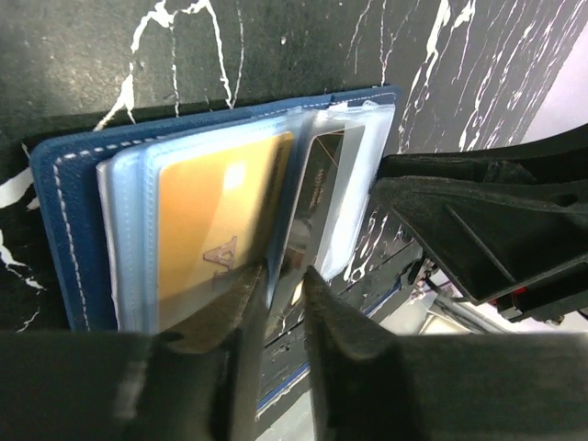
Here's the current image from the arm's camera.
Input: If someone named the wrong side of the black VIP card near (318,189) for the gold card near (211,215) from the camera's view, which side would a correction say: left or right?
Output: left
Input: Starting your eye at the black VIP card near (318,189) in the image and moving it to the gold card near (211,215), does your gaze move right or left?
Output: left
